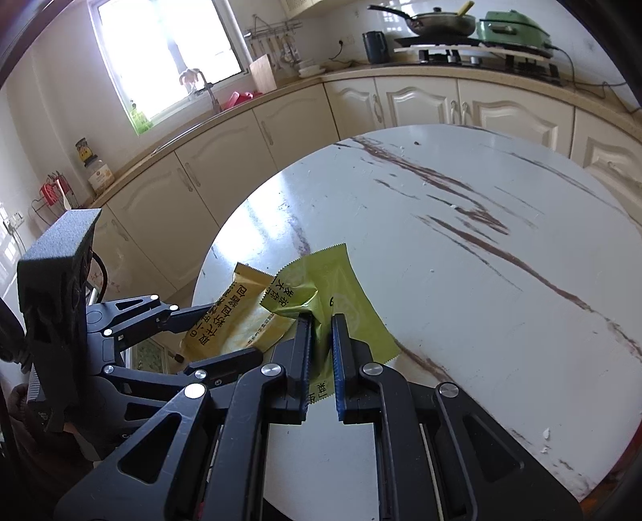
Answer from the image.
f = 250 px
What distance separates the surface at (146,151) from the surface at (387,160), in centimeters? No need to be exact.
168 centimeters
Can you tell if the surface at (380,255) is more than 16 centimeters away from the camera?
yes
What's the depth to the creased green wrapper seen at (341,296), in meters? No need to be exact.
0.13 meters
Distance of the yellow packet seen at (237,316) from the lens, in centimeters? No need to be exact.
16 centimeters
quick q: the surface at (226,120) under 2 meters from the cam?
yes
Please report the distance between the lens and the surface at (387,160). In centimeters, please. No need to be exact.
33 centimeters
